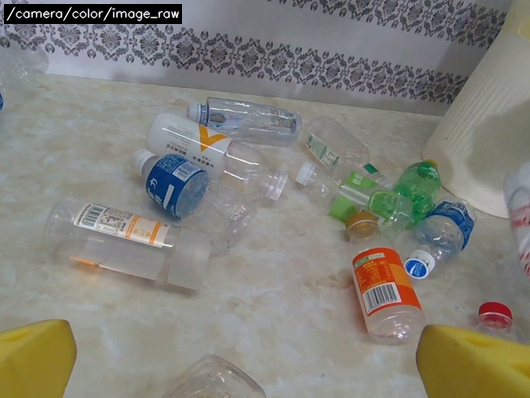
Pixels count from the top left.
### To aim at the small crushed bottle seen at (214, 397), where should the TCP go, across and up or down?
1.0 inches to the left; 7.8 inches down

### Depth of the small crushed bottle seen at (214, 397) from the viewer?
11.6 inches

